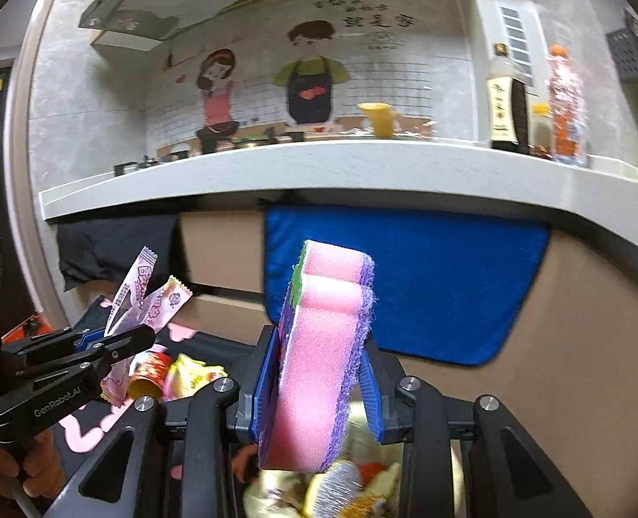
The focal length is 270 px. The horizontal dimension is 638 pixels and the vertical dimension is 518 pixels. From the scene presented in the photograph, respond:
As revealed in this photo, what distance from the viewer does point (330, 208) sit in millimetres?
318

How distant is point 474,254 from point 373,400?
26.9 centimetres

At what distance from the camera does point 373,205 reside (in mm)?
309

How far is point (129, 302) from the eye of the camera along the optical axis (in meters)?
0.153

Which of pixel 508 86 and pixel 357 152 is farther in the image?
pixel 508 86

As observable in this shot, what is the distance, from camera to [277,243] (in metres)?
0.350

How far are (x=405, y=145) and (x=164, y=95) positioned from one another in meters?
1.186

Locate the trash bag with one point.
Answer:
[361, 501]

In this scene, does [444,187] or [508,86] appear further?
[508,86]

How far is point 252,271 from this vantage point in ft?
1.271

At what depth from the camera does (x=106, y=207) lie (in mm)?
442

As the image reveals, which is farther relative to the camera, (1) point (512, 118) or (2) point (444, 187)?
(1) point (512, 118)

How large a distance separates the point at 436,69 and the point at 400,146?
0.665 metres

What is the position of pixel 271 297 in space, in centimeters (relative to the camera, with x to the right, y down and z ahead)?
(-6.8, 5.5, 38.1)

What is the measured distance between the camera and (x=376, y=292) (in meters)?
0.334

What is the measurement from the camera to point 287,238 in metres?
0.344

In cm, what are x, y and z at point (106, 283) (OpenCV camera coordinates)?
(-56.8, 6.3, 55.7)

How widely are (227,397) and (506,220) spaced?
0.320 m
